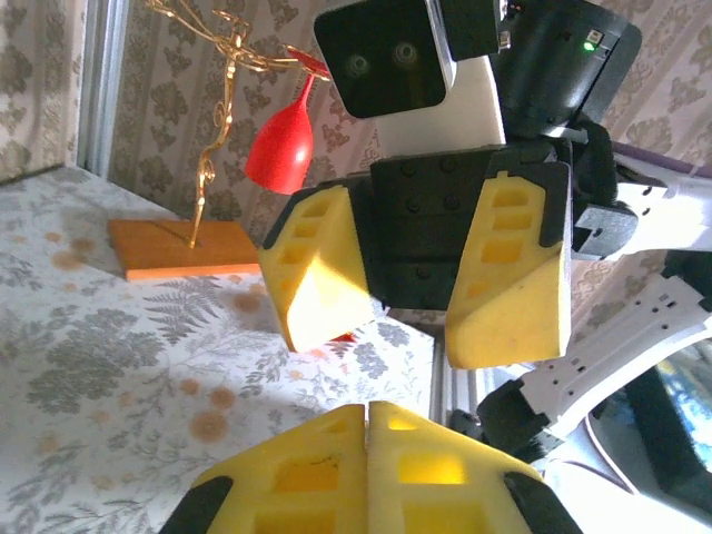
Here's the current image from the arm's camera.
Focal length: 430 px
<question>how far apart the spot at pixel <18, 290> and the spot at pixel <2, 269>
Answer in mm.</question>
<answer>~43 mm</answer>
<question>depth check: the spot at pixel <641, 108> vs the spot at pixel <220, 409>, which is farther</question>
<answer>the spot at pixel <641, 108></answer>
<question>Estimate the real-world distance between the spot at pixel <138, 327> and the spot at pixel <641, 108>. Answer in mm.</question>
<answer>~742 mm</answer>
<question>Range to the spot at pixel <395, 33>? Answer in mm.</question>
<answer>~144 mm</answer>
<question>Give the depth of the spot at pixel <18, 290> relative to the camera. Answer in mm.</question>
<answer>~502 mm</answer>
